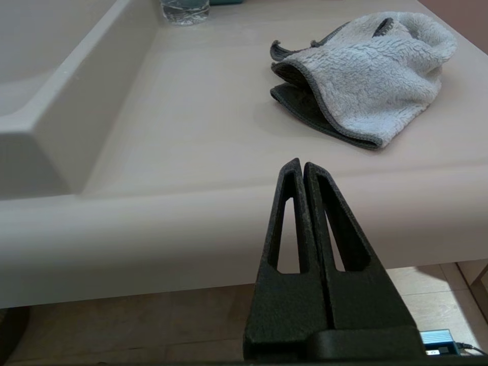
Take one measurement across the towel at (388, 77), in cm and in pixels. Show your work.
Actual size ~ 13.4 cm
Edge pixels: (285, 106), (447, 61)
Apparent size = sqrt((447 - 285)**2 + (106 - 61)**2) = 168 px
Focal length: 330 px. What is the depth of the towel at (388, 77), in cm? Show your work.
Depth = focal length * actual size / apparent size = 330 * 13.4 / 168 = 26.3 cm
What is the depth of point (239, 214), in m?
0.207
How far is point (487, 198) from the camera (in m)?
0.212
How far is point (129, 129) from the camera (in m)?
0.276
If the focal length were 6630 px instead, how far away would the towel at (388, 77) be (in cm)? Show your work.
Depth = focal length * actual size / apparent size = 6630 * 13.4 / 168 = 528.8 cm
